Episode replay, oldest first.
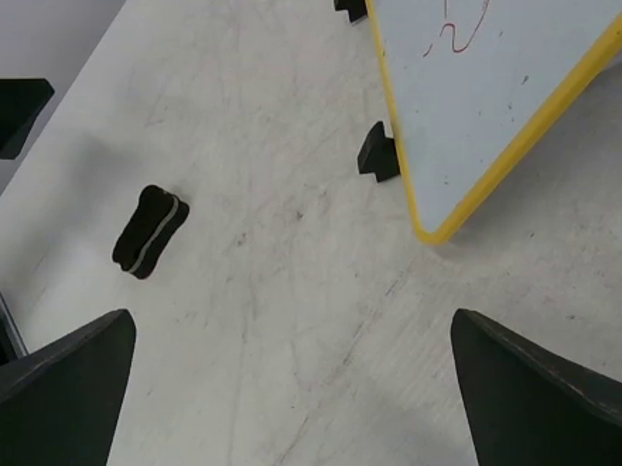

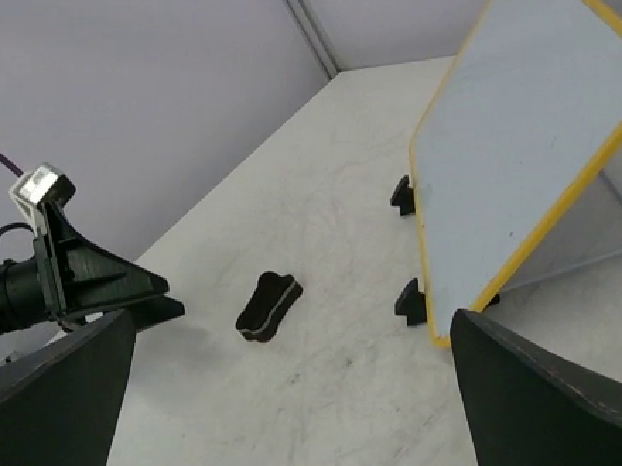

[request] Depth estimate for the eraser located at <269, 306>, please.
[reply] ~20.3 in
